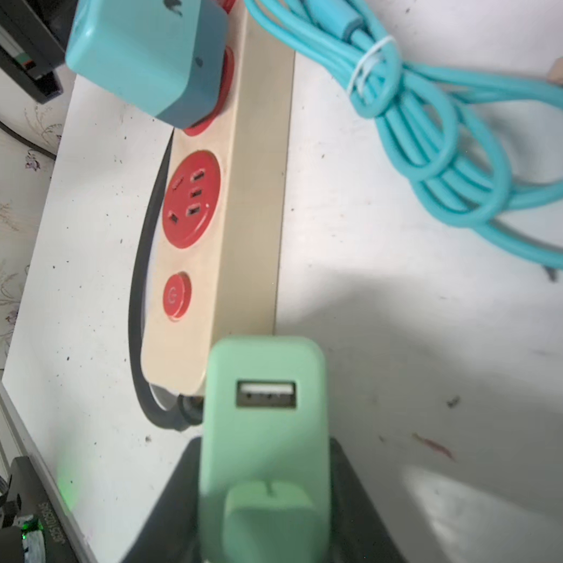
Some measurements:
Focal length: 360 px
1. Lateral offset, tool tip to the beige power strip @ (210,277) (centimetres)?
Best guess: 1.6cm to the left.
2. Along the approach direction, how far must the gripper still advance to reach the teal adapter @ (149,26) (centimetres)?
It's 7.0cm.
3. Give the up/down error between the gripper's forward axis and the beige power strip, measured in the wrist camera view. Measure in centimetres.
2.7cm up.
4. According to the camera on the gripper, do we move up or down to point at the teal adapter @ (149,26)?
Direction: up.
5. Is the beige power strip beyond where the jaws end up after a 2cm advance along their pointing direction? True or false?
true
